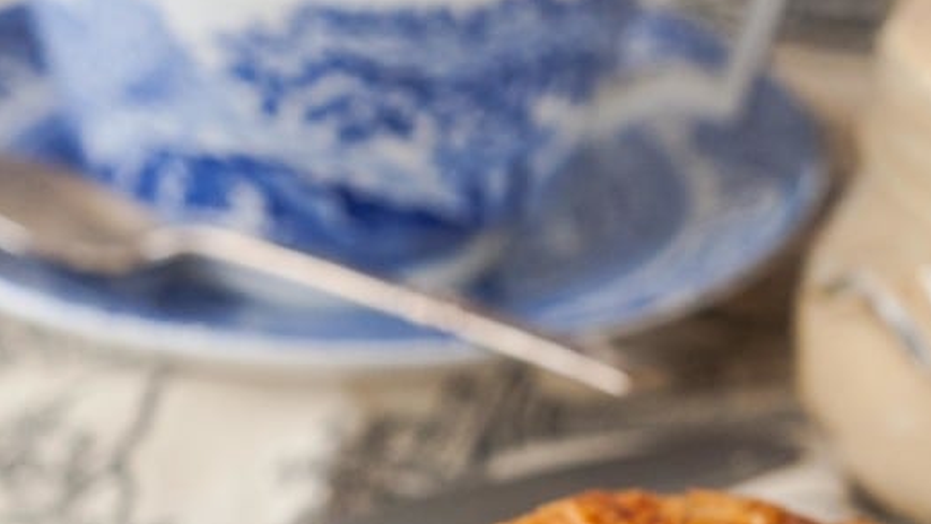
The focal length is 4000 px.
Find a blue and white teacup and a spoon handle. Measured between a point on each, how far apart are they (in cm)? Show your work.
Blue and white teacup: pixel (356, 49), depth ≈ 63.3 cm
Spoon handle: pixel (413, 307), depth ≈ 63.7 cm
Offset across the image ≈ 4.2 cm
Depth offset = 63.7 - 63.3 = 0.4 cm
Total distance = sqrt(offset across the image^2 + depth offset^2) = sqrt(4.2^2 + 0.4^2) = 4.2 cm
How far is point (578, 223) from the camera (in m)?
0.694
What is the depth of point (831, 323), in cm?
61.2
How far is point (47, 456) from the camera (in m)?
0.623
